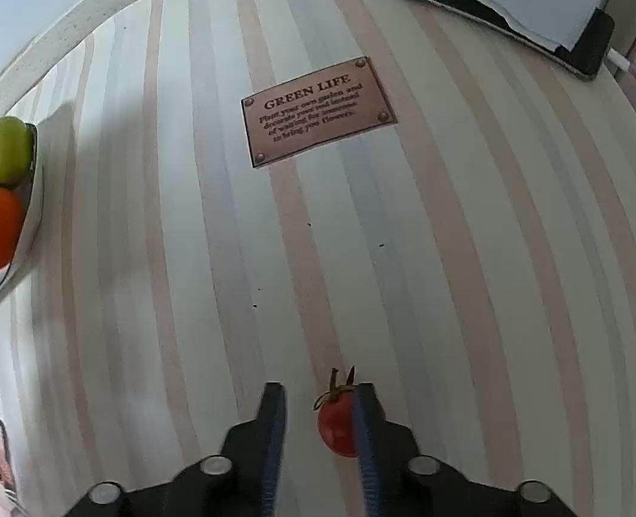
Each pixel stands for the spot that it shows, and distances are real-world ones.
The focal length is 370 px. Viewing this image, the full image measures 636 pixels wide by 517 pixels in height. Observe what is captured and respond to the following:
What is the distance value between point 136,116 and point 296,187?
0.140m

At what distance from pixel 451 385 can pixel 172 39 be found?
290 millimetres

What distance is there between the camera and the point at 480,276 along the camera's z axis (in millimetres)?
143

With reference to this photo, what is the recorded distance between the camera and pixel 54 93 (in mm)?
274

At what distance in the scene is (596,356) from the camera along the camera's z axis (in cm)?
12.2

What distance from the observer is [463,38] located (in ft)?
0.555

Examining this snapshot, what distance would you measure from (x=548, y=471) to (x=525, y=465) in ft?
0.041

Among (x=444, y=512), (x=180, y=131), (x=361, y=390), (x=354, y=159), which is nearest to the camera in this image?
(x=444, y=512)

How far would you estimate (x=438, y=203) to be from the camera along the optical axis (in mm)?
155

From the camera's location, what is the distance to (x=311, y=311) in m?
0.159

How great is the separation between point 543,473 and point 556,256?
0.309 feet

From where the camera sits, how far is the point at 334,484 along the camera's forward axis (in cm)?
14.0

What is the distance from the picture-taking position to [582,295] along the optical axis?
129mm

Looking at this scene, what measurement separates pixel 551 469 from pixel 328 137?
18.4 centimetres

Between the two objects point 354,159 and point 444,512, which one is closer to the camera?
point 444,512

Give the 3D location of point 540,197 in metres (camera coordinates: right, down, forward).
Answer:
(0.098, -0.030, 0.143)

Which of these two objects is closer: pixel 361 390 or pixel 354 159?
pixel 361 390

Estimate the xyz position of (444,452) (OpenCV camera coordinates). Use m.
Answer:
(0.053, 0.078, 0.131)

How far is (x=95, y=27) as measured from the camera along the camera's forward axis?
27.7 centimetres

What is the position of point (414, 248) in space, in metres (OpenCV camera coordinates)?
(0.040, -0.005, 0.153)

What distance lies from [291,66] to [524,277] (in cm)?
16.3

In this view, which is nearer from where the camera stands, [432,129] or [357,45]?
[432,129]

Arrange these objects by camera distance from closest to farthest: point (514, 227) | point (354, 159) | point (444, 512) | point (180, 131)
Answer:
point (444, 512)
point (514, 227)
point (354, 159)
point (180, 131)
